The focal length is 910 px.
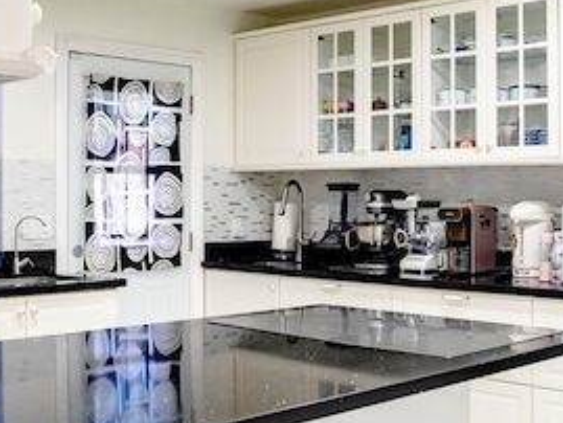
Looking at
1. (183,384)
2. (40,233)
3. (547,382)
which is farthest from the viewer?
(40,233)

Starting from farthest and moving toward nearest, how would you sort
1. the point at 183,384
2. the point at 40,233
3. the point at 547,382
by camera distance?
the point at 40,233 → the point at 547,382 → the point at 183,384

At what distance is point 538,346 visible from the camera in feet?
6.73

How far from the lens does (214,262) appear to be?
5.06 metres

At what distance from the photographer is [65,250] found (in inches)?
182

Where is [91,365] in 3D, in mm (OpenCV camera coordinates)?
(-382, 309, 1845)

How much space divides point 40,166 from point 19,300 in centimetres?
93

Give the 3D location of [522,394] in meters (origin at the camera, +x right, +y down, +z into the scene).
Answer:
(1.00, 0.76, 3.77)

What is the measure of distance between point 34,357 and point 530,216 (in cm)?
262

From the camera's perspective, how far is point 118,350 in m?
2.03

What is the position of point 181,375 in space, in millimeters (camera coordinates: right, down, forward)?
(-189, 309, 1726)

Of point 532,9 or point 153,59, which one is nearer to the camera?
point 532,9

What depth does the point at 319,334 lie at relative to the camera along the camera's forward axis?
2.23 metres

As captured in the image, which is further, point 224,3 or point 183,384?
point 224,3

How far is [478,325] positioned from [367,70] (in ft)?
8.19

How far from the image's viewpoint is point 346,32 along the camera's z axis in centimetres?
475

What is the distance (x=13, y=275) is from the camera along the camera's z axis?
4318mm

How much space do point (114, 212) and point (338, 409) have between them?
340 centimetres

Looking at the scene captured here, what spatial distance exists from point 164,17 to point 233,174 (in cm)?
100

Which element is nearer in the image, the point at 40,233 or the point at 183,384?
the point at 183,384

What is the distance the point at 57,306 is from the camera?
13.0 feet

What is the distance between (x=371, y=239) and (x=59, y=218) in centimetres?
158

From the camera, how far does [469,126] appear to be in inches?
168
